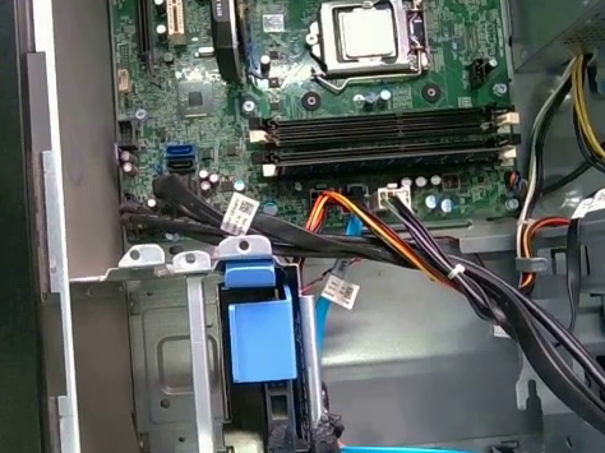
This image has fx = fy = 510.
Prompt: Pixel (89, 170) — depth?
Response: Along the camera's viewing axis, pixel (89, 170) is 24.6 centimetres out.

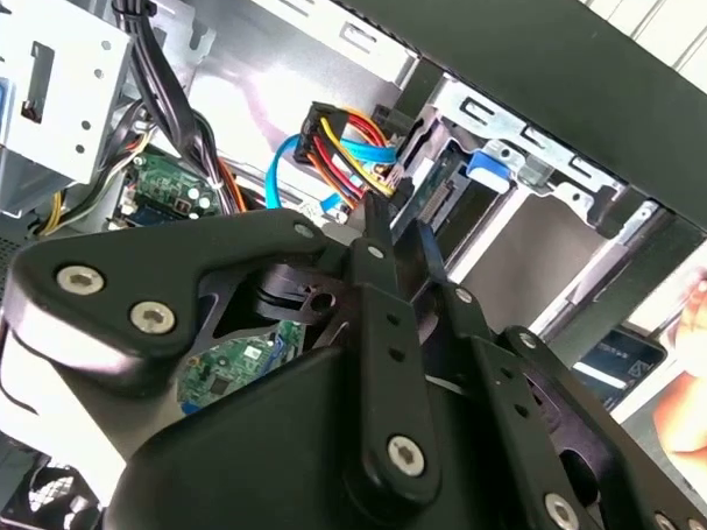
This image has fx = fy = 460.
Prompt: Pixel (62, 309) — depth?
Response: Along the camera's viewing axis, pixel (62, 309) is 6.3 centimetres out.

